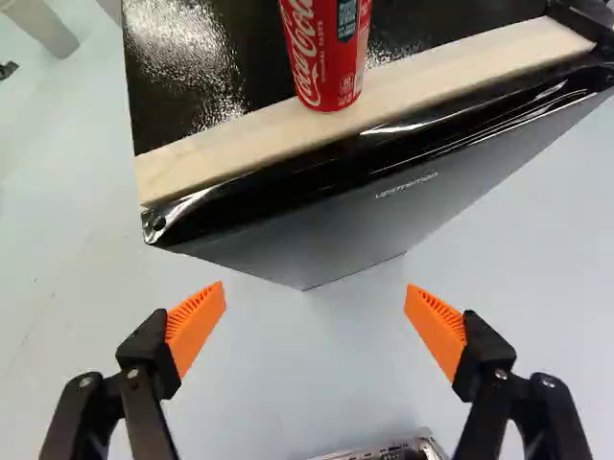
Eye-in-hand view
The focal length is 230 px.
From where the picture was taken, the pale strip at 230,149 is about 0.203m away.
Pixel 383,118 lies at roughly 0.195m from the camera.
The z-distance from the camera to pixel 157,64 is 0.241m.
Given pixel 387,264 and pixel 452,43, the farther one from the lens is pixel 387,264.
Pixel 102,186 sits 1.158m from the camera.
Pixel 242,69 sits 0.227m from the camera.
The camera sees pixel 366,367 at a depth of 0.831m.
